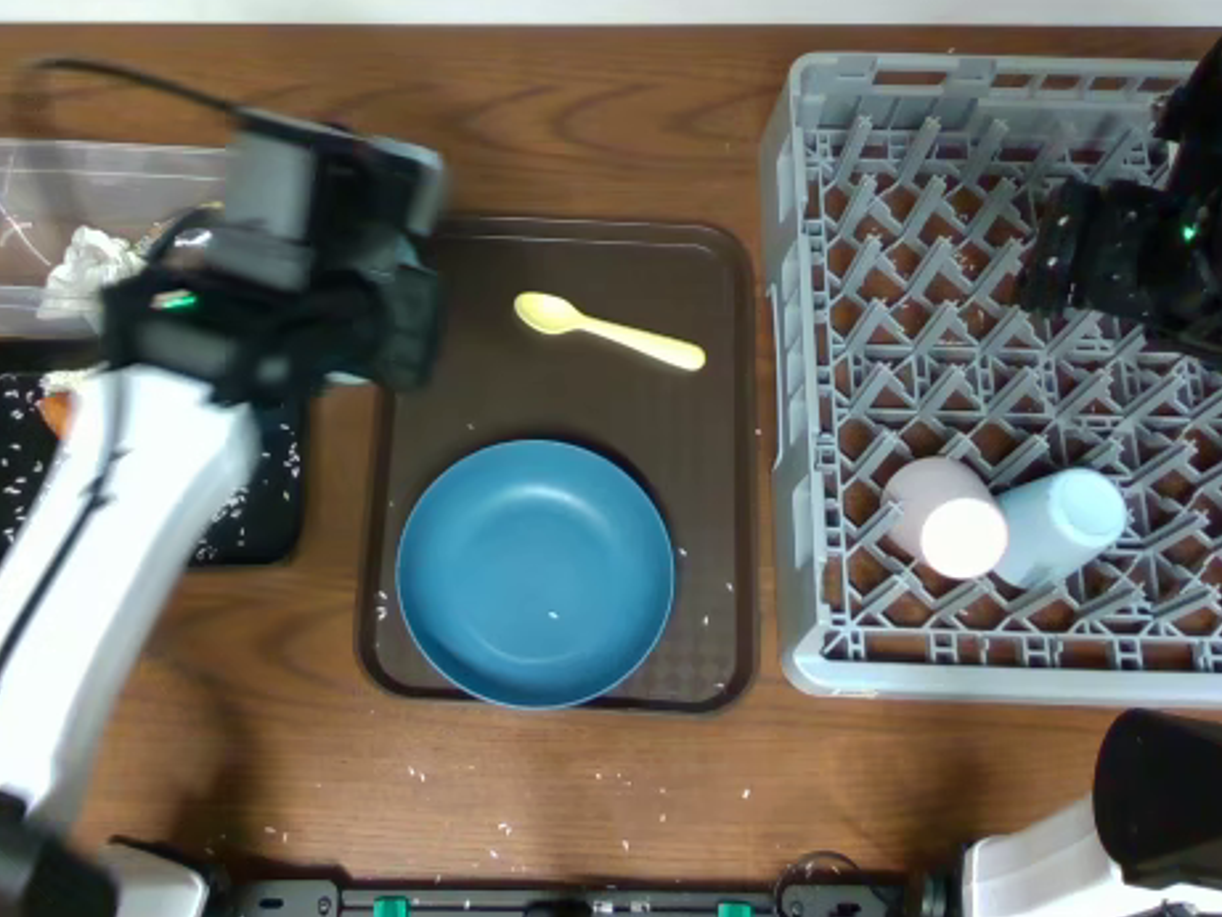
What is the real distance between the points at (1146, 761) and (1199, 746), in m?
0.040
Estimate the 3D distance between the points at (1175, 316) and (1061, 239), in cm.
6.4
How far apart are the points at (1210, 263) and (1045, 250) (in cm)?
8.5
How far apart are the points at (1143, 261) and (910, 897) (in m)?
0.395
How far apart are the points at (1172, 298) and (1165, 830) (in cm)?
24.8
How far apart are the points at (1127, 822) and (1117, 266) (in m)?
0.260
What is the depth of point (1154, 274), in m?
0.564
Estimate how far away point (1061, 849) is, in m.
0.580
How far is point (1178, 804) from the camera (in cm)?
44.3
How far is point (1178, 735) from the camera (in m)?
0.451
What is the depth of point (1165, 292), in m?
0.562
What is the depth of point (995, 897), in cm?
64.6
